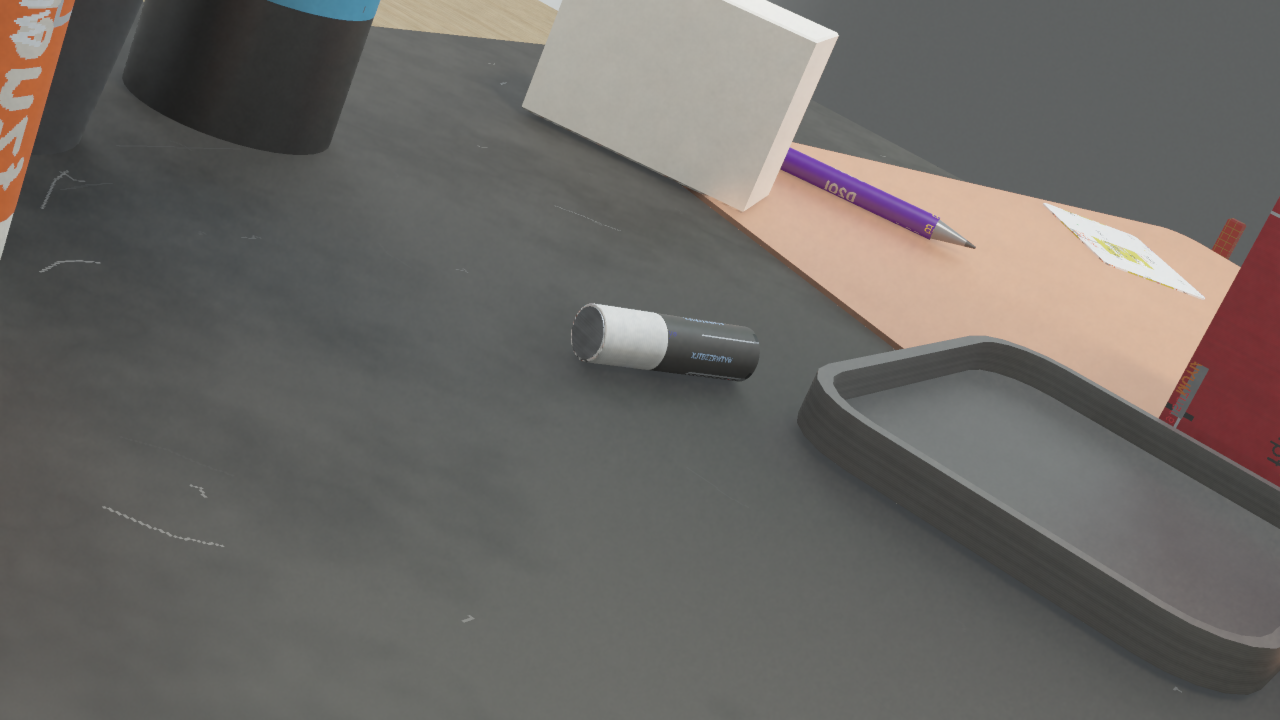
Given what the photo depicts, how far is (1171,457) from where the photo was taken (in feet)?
1.722

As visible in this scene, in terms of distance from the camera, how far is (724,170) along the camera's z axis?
61.1cm

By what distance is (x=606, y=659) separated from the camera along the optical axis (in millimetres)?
303

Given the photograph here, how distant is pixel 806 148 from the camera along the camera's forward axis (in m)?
0.761

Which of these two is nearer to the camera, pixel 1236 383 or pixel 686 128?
pixel 1236 383

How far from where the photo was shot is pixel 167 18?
469 mm

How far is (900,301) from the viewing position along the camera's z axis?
589 mm

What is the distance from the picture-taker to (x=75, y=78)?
16.00 inches

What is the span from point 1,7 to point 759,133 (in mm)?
337

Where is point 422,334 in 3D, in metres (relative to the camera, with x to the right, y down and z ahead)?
(-0.050, -0.006, 0.404)

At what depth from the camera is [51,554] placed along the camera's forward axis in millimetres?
267

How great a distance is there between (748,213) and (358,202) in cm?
18.5

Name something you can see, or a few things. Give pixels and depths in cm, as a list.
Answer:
- card (1122, 251): 82.6 cm
- box (684, 86): 60.8 cm

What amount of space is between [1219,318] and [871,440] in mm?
155

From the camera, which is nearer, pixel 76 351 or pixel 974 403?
pixel 76 351

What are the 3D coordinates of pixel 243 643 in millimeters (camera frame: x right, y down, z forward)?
(-59, 43, 265)

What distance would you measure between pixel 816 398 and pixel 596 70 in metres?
0.220
